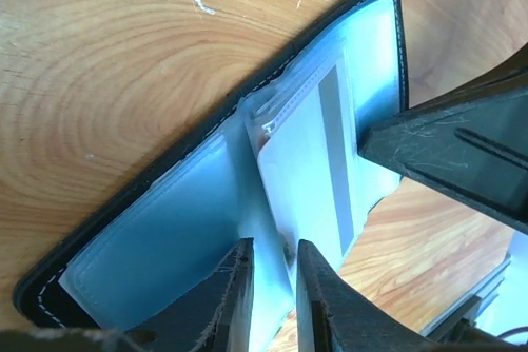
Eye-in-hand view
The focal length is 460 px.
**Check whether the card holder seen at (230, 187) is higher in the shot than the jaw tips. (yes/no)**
Yes.

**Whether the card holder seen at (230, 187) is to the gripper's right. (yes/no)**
No.

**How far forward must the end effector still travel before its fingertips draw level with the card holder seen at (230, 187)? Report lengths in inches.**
0.3 in.

